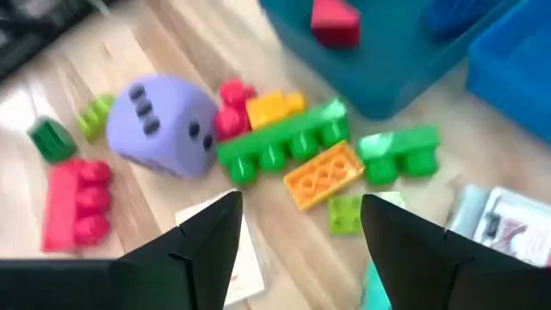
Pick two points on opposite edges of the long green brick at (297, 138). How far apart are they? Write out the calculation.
Actual size: about 12.0 cm
Opposite edges: (227, 167), (347, 119)
Apparent size = sqrt((347 - 227)^2 + (167 - 119)^2) = 129 px
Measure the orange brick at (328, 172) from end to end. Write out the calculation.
Actual size: about 6.5 cm
Opposite edges: (292, 195), (356, 155)
Apparent size = sqrt((356 - 292)^2 + (195 - 155)^2) = 75 px
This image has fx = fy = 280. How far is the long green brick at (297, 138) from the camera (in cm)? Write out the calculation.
Depth = focal length * actual size / apparent size = 280 * 12.0 / 129 = 26.0 cm
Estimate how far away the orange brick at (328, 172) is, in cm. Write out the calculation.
Depth = focal length * actual size / apparent size = 280 * 6.5 / 75 = 24.3 cm
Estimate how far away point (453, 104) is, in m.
0.258
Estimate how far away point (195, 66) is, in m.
0.357
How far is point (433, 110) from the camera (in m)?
0.261
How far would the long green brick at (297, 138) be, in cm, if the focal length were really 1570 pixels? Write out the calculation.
Depth = focal length * actual size / apparent size = 1570 * 12.0 / 129 = 146.0 cm
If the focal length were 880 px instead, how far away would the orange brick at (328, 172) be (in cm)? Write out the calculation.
Depth = focal length * actual size / apparent size = 880 * 6.5 / 75 = 76.3 cm
